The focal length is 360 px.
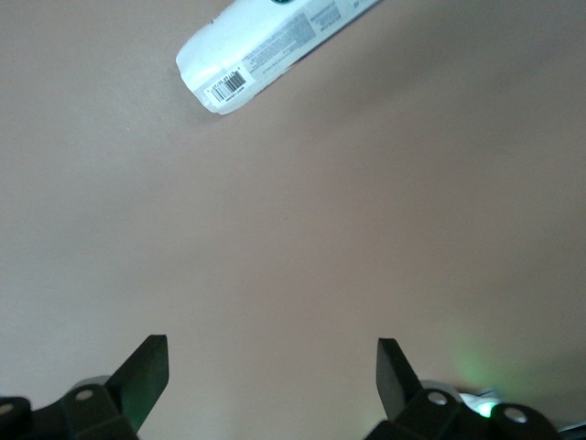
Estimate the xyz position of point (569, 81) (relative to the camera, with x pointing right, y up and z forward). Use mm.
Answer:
(294, 153, 378)

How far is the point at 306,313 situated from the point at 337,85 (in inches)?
12.94

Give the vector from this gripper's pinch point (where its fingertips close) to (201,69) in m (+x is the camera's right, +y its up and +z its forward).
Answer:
(-0.071, 0.197, 0.143)

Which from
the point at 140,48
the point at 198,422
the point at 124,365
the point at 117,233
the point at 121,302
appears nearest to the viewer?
the point at 124,365

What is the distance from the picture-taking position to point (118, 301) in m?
0.53

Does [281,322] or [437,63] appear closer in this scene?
[437,63]

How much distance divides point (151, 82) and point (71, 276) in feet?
1.01

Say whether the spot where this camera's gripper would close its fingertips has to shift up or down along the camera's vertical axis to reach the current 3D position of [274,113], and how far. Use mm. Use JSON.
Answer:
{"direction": "up", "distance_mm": 185}

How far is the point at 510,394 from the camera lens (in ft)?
2.10

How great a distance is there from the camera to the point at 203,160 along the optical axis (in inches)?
16.56

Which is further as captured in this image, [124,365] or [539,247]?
[539,247]

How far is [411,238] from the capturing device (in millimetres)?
475

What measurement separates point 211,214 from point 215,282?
0.11 metres

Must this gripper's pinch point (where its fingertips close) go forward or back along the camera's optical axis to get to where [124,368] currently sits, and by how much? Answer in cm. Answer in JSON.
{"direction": "back", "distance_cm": 4.4}

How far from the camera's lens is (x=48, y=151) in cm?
41.4

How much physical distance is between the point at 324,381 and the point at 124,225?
41.9cm

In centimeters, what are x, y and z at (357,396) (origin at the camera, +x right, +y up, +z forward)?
(11.2, -31.3, 64.1)

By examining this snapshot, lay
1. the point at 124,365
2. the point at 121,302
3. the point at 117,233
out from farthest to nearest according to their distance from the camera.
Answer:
the point at 121,302 → the point at 117,233 → the point at 124,365

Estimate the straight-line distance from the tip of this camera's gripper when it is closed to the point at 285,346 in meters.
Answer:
0.43

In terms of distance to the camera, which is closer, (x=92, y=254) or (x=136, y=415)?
(x=136, y=415)

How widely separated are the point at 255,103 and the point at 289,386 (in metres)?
0.48

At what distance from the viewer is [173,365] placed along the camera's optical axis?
23.53 inches

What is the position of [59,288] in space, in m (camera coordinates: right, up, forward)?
(-0.345, -0.094, 0.514)

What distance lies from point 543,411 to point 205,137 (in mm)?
775

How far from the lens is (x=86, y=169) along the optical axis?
16.73 inches

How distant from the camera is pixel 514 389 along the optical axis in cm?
63.4

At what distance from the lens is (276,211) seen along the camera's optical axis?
0.45m
